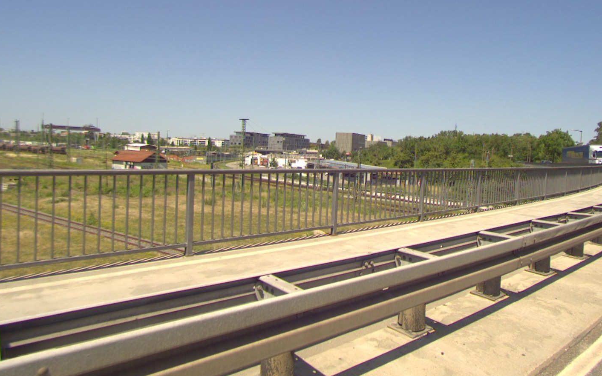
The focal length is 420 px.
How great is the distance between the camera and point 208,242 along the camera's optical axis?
136 feet

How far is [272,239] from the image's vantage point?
4337 centimetres

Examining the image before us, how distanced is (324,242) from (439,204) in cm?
3554

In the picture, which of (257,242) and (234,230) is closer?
(257,242)

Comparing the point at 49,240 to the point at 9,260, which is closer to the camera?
the point at 9,260

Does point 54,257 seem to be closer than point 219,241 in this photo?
Yes

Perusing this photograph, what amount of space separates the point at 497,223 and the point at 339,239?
37.7 meters

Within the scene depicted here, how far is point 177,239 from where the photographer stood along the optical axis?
140 feet

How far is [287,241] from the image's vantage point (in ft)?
142

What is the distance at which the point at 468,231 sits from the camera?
7223 mm

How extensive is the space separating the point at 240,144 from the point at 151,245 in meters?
37.6

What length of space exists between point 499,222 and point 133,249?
36.1m

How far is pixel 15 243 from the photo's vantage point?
1530 inches

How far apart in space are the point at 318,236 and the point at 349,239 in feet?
10.9

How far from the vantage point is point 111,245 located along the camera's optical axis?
130 ft

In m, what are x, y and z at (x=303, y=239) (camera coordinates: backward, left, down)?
(-44.12, -0.31, 5.15)

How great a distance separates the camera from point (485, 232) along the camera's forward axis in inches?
282

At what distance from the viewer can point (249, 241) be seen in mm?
42521

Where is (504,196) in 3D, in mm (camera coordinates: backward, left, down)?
(-10469, -5116, 195)

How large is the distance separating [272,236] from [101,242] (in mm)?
16322

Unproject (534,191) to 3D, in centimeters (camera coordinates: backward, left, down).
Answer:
(-1196, -671, 11)

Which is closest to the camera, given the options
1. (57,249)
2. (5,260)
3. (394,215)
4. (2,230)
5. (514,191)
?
(394,215)

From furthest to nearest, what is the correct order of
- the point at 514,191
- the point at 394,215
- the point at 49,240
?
the point at 49,240
the point at 514,191
the point at 394,215
